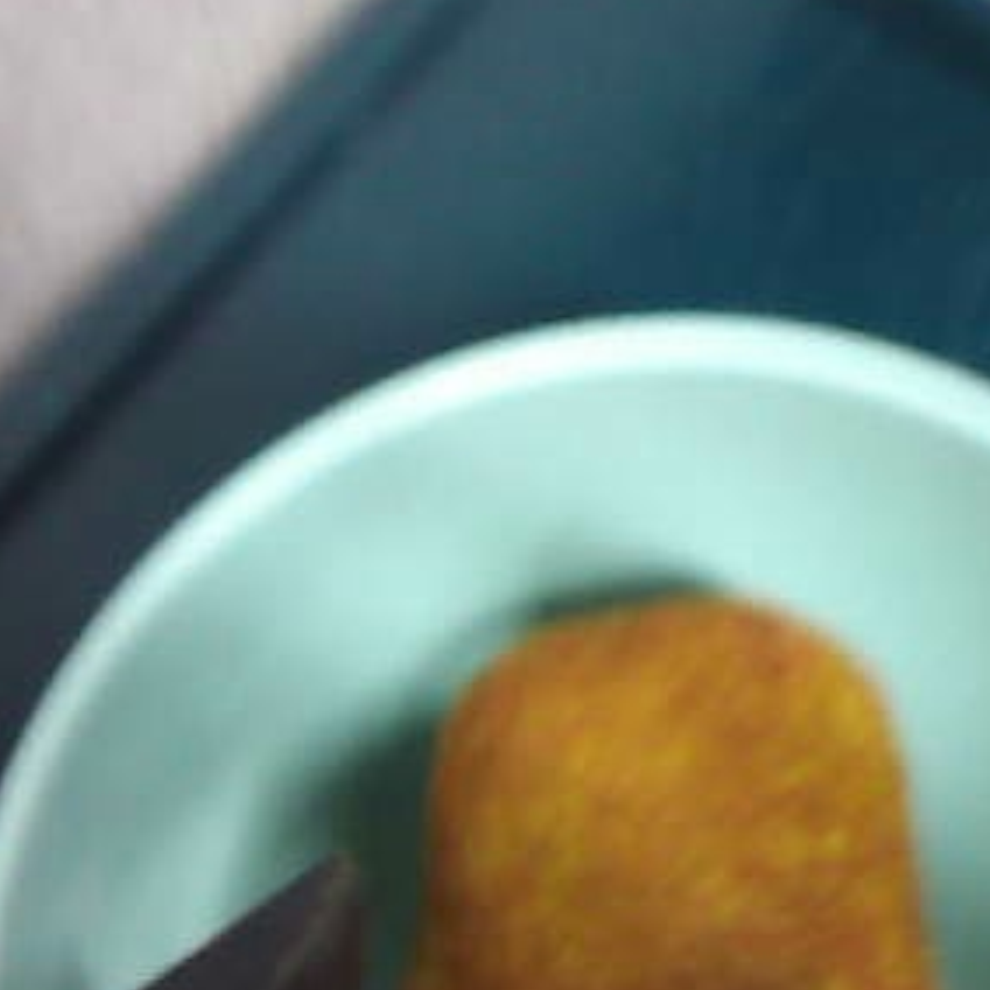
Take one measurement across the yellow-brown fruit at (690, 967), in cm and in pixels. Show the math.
Actual size ≈ 5.2 cm
Edges: (407, 967), (932, 967)
Apparent size = 932 - 407 = 525 px
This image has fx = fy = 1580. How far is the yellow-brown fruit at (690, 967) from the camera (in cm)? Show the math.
Distance from the camera = focal length × actual size / apparent size = 1580 × 5.2 / 525 = 15.6 cm
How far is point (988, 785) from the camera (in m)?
0.179
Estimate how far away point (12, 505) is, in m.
0.198
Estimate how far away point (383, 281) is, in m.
0.216
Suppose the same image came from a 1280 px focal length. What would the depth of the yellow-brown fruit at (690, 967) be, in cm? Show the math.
Distance from the camera = focal length × actual size / apparent size = 1280 × 5.2 / 525 = 12.7 cm
